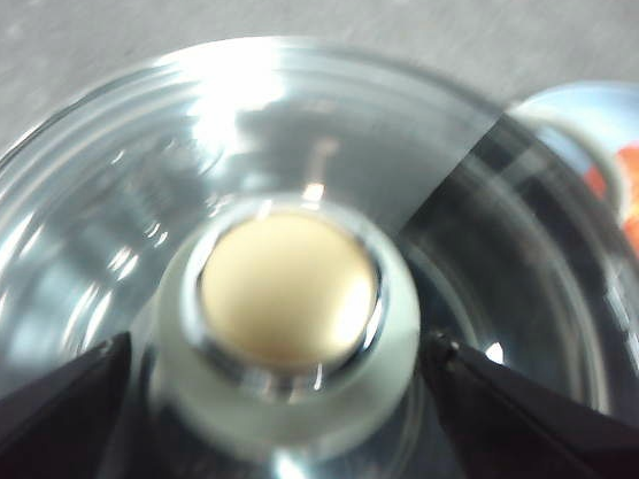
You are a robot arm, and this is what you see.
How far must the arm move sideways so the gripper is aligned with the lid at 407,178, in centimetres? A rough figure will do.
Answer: 5 centimetres to the right
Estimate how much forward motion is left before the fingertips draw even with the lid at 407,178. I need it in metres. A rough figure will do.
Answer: 0.10 metres
